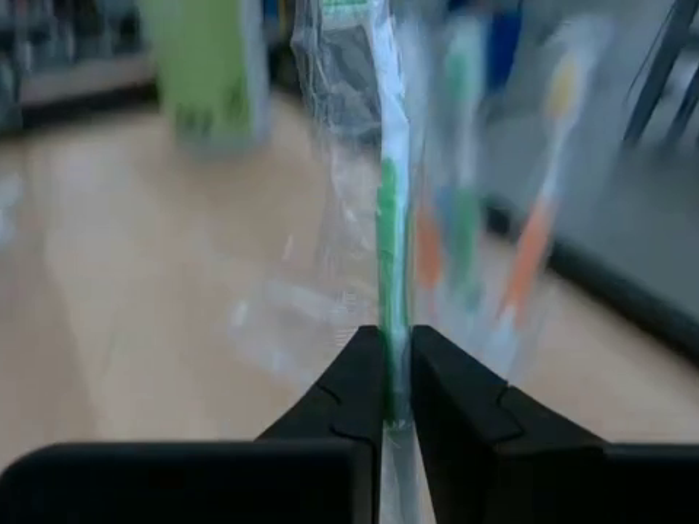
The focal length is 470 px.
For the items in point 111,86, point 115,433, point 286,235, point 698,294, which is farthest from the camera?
point 698,294

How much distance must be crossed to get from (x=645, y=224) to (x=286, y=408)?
6.633 feet

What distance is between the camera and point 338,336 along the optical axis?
0.972 ft

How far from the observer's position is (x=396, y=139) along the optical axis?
99 mm

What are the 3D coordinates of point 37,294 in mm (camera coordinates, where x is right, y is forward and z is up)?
(-217, 323, -23)

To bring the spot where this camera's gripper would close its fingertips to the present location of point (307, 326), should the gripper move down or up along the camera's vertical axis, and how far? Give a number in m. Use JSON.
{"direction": "down", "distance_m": 0.023}

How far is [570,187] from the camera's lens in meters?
2.07

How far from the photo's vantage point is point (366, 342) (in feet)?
0.31

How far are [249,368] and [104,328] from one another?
4.07 inches

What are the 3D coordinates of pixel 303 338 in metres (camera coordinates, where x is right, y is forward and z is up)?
(-0.029, 0.296, -0.048)

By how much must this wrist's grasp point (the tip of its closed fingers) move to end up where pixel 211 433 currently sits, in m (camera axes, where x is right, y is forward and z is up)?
(-0.083, 0.137, -0.071)

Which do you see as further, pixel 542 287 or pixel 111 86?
pixel 111 86

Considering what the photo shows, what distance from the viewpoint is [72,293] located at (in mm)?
325

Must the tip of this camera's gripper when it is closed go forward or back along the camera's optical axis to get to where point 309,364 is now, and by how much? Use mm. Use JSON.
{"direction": "forward", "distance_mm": 171}

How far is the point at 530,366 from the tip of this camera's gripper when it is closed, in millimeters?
202

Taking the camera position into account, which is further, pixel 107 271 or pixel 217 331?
pixel 107 271

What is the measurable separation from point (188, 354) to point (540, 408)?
254 mm

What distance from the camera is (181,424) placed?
25.0 cm

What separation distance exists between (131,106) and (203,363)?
40.9 cm

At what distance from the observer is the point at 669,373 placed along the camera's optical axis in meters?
0.28

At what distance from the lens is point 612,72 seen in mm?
3198

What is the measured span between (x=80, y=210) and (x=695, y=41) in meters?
2.60

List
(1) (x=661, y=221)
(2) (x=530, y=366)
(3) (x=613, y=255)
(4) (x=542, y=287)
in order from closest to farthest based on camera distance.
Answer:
(2) (x=530, y=366)
(4) (x=542, y=287)
(3) (x=613, y=255)
(1) (x=661, y=221)

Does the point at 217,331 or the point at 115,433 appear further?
the point at 217,331

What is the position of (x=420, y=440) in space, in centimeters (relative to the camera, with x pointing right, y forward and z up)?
(1.4, 9.0, -3.4)

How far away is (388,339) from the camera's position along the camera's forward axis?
0.324 ft

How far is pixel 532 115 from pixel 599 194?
79.1 cm
